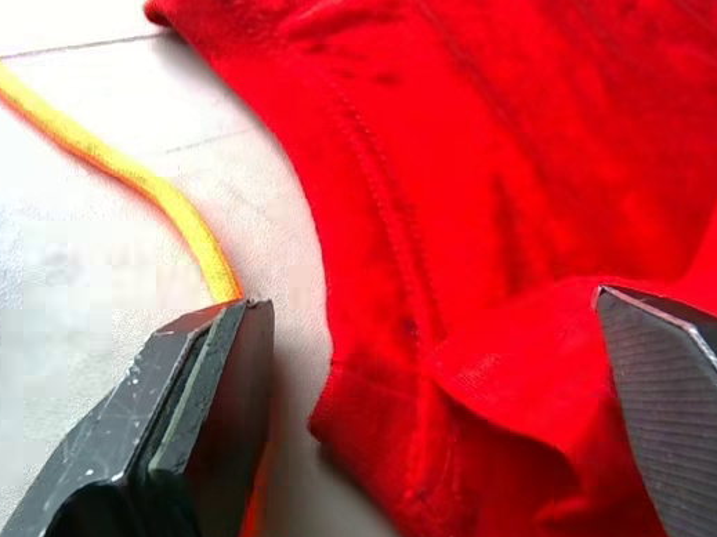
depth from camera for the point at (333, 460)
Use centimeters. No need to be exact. 10cm, roughly.
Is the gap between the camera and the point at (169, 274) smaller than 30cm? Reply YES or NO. YES.
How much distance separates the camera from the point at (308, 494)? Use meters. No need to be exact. Somewhere near 0.10m.
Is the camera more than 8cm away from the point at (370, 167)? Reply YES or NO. YES.
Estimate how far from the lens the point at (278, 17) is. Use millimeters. Somewhere near 145mm.
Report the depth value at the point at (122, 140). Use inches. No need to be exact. It's 5in away.
